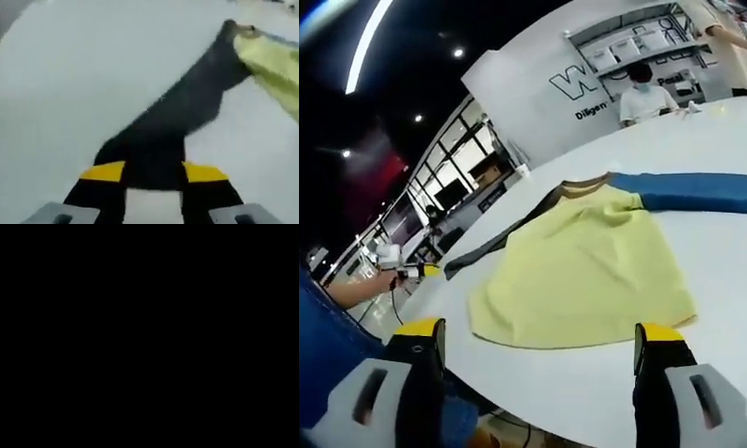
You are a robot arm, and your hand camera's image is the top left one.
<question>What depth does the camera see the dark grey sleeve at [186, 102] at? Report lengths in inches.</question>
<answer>The depth is 9 inches.</answer>
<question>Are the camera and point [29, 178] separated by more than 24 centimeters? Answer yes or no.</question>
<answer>no</answer>
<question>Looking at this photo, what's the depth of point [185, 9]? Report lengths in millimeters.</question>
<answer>Roughly 566 millimeters.</answer>
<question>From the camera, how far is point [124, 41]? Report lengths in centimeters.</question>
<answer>Looks like 36 centimeters.</answer>
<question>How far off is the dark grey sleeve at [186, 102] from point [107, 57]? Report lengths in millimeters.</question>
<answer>I'd say 164 millimeters.</answer>
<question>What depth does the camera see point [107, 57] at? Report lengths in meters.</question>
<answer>About 0.31 meters.</answer>
